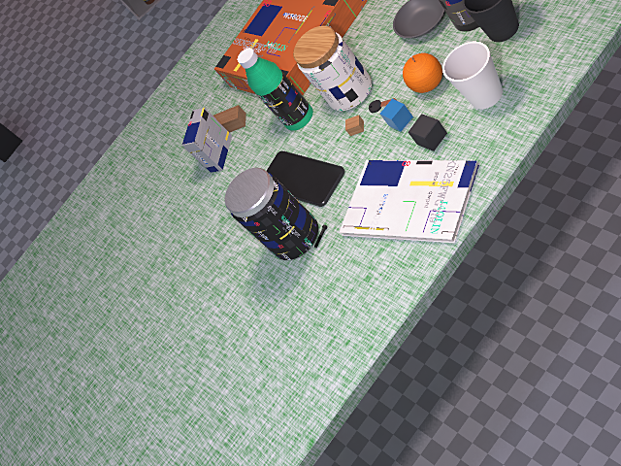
(1) Depth of the surface at (x=214, y=262) from the viewer, in meters? A rough figure will do. Format: JSON
Solution: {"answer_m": 1.5}
(2) Depth of the cup at pixel (x=468, y=64) from the viewer, in meters? A rough figure will do. Format: JSON
Solution: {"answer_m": 1.4}
(3) Depth of the box at pixel (x=207, y=140) from the viewer, in meters? A rough figure will do. Format: JSON
Solution: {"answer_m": 1.6}
(4) Depth of the block at pixel (x=396, y=115) from the viewer, in meters? A rough figure will do. Format: JSON
Solution: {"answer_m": 1.4}
(5) Depth of the surface at (x=396, y=232) from the viewer, in meters? A rough figure will do. Format: JSON
Solution: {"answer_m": 1.3}
(6) Depth of the surface at (x=429, y=239) from the viewer, in meters? A rough figure will do. Format: JSON
Solution: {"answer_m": 1.3}
